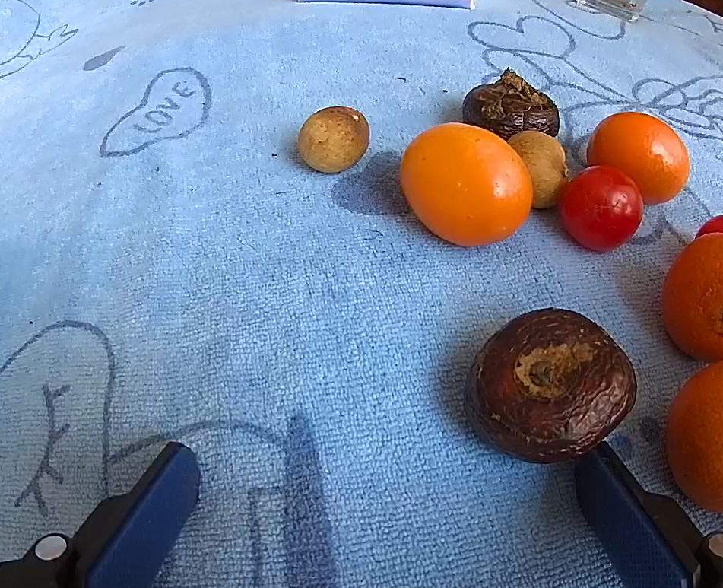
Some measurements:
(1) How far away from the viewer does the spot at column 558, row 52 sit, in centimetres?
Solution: The spot at column 558, row 52 sits 23.8 cm from the camera.
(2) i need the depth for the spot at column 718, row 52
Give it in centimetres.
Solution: From the lens, the spot at column 718, row 52 is about 26.7 cm away.
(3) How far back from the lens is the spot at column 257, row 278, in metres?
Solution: In camera coordinates, the spot at column 257, row 278 has a depth of 0.144 m.
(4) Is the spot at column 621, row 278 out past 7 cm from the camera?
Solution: yep
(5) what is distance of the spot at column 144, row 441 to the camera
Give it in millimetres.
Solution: Relative to the camera, the spot at column 144, row 441 sits at a depth of 112 mm.
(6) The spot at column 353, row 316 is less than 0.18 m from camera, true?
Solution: yep
